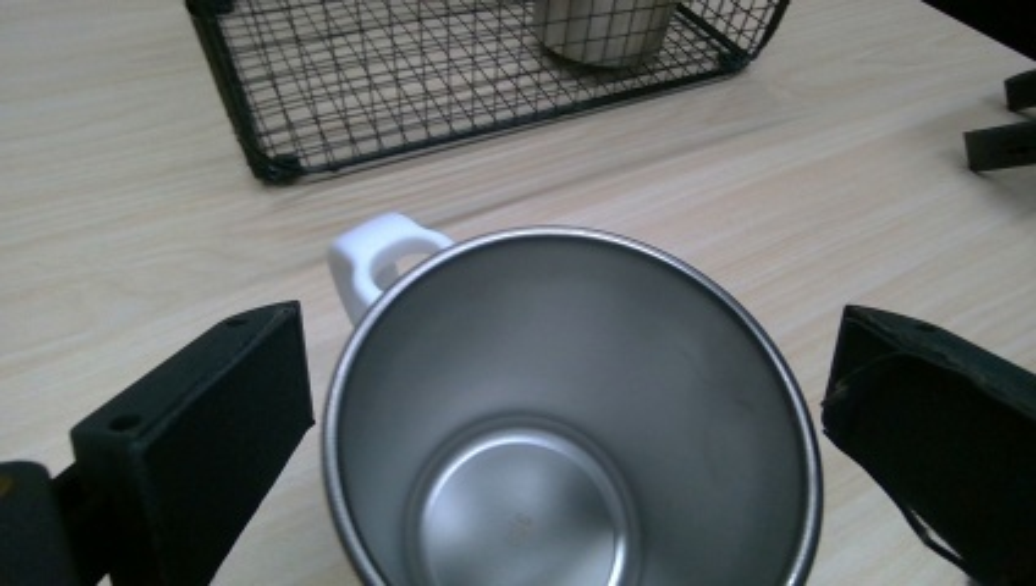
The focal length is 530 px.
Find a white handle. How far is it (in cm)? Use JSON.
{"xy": [372, 247], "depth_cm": 12.7}
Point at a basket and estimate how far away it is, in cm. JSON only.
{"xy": [360, 81], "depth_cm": 31.7}
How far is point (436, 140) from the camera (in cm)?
28.2
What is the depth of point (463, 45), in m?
0.351
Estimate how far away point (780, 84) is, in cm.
35.7
